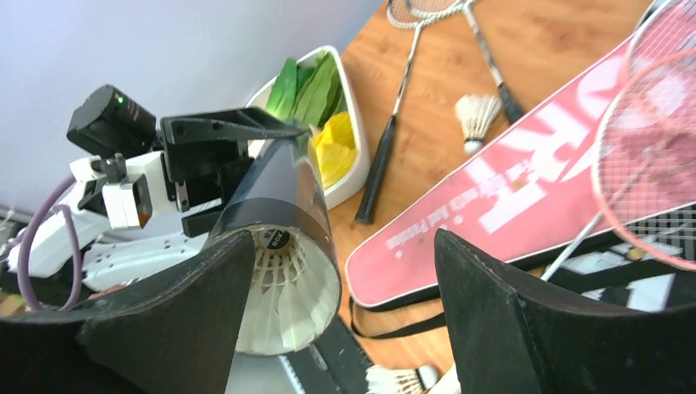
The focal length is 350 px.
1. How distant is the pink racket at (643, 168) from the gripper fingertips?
0.406m
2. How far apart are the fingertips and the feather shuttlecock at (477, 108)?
0.435m
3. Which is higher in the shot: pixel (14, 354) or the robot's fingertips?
the robot's fingertips
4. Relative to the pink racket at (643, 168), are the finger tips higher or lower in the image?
lower
